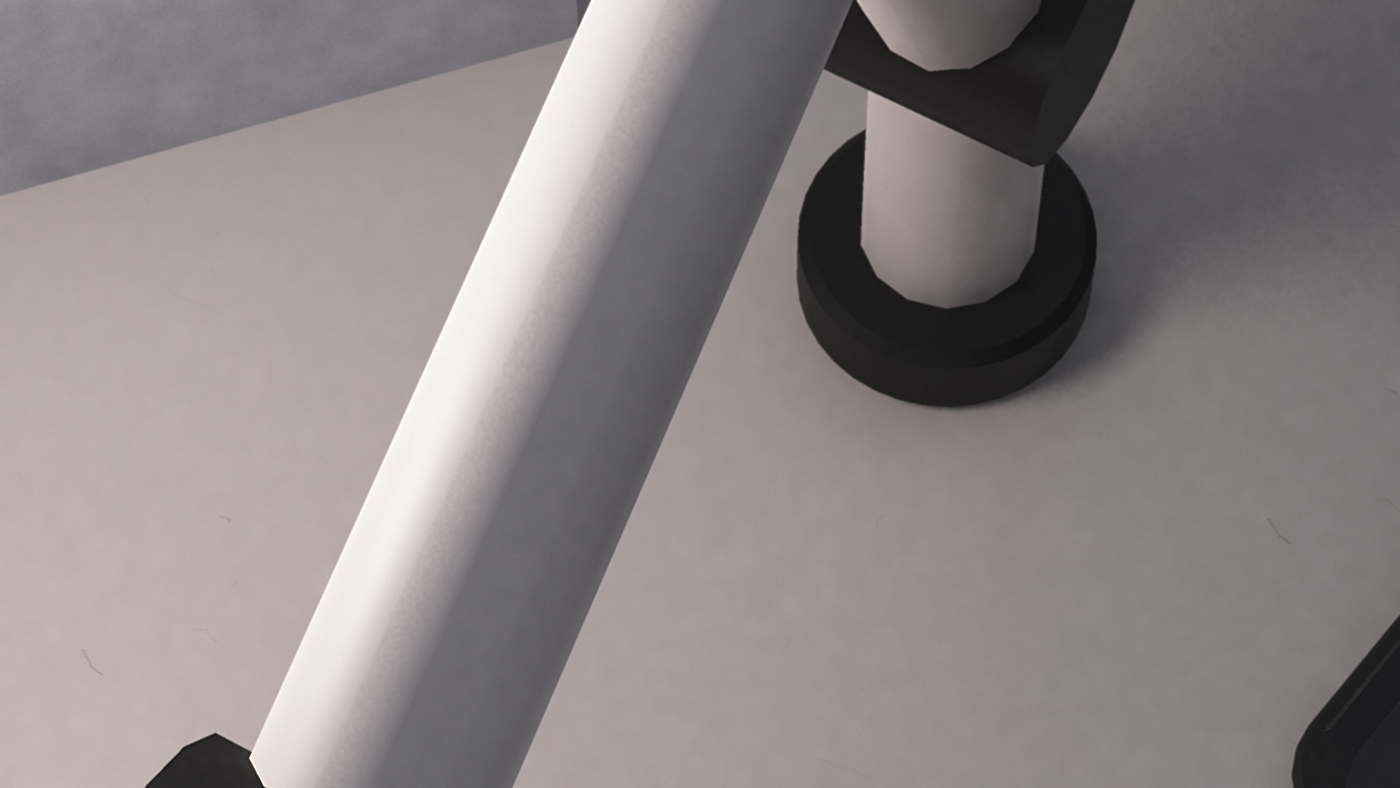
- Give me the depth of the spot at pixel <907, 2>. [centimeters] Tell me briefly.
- Roughly 121.2 cm from the viewpoint.
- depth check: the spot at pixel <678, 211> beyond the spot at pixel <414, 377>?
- no
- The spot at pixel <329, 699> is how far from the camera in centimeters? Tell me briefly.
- That's 97.4 cm.
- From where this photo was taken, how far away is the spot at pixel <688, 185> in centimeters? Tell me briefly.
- It's about 101.0 cm away.
